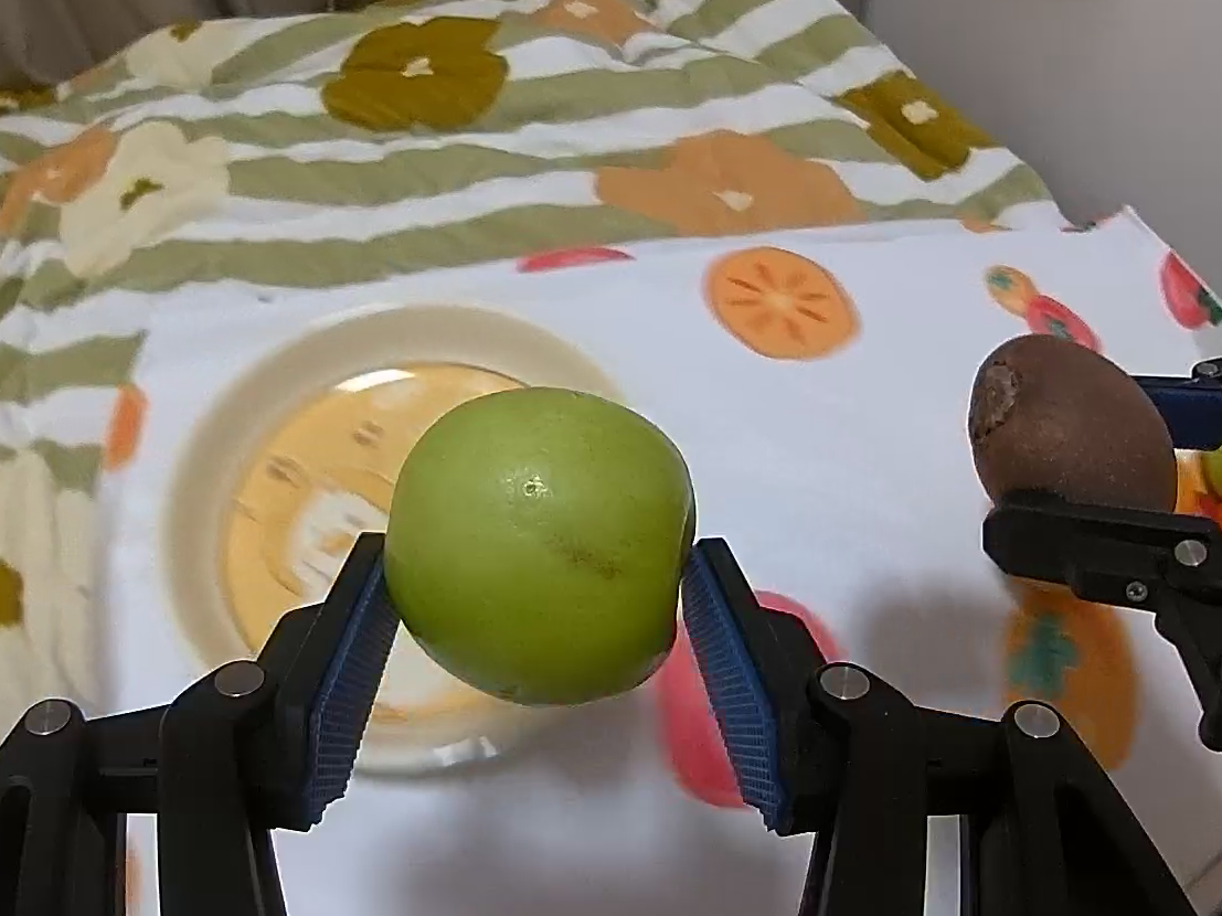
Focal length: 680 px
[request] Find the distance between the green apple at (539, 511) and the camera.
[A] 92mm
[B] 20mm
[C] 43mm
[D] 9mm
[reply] [A] 92mm
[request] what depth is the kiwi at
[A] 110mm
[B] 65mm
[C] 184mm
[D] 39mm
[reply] [A] 110mm
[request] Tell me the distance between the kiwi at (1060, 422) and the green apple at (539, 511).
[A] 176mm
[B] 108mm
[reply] [B] 108mm
